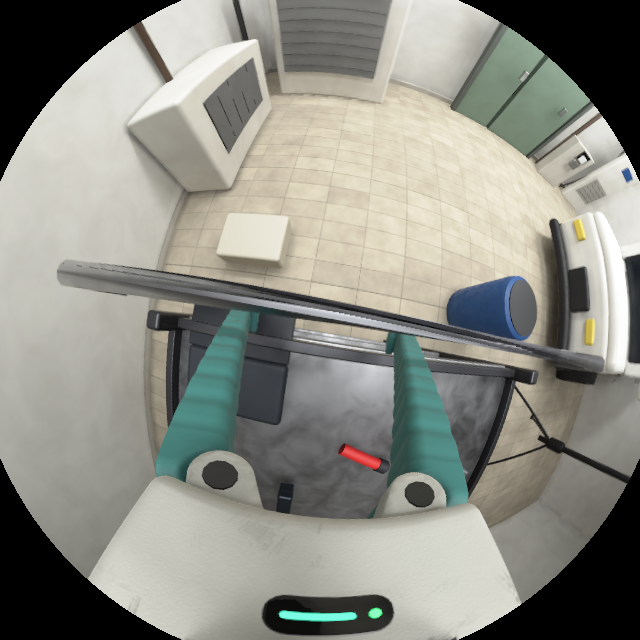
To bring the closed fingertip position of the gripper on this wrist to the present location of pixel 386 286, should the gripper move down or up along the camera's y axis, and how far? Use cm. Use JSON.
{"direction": "up", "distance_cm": 22.2}

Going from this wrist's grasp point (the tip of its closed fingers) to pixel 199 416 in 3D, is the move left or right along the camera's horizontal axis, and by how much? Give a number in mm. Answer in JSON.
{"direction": "left", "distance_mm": 49}

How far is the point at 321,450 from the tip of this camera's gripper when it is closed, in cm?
27.3

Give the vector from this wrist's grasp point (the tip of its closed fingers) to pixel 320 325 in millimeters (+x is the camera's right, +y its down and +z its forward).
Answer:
(-3, 31, 998)

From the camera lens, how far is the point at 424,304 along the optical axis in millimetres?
1311

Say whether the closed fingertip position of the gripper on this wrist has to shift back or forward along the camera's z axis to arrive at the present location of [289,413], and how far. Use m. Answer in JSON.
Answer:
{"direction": "forward", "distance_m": 0.072}

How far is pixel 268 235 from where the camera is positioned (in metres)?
1.132

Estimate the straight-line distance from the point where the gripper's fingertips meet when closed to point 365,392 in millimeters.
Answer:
173

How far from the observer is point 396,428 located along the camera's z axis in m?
0.103

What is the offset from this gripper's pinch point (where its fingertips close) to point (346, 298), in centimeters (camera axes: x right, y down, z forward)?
(16.0, -13.8, 100.4)

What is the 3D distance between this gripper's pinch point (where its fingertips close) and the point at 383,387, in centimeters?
18.7

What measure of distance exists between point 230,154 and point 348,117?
1.230m

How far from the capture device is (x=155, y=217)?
105.8cm

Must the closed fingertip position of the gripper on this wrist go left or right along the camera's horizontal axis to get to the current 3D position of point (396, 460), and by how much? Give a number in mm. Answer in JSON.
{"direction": "right", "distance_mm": 28}

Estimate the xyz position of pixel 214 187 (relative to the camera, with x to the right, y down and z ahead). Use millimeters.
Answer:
(-822, -1032, 1265)

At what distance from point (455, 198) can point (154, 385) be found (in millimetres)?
2975

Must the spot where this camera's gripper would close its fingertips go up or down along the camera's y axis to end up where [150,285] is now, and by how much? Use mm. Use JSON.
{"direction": "up", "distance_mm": 28}

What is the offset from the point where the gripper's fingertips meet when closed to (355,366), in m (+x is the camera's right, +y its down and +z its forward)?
(0.060, 0.083, 0.075)

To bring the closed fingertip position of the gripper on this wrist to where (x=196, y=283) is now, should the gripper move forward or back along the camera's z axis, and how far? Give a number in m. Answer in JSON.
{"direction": "back", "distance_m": 0.187}

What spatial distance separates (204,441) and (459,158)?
2.595 m
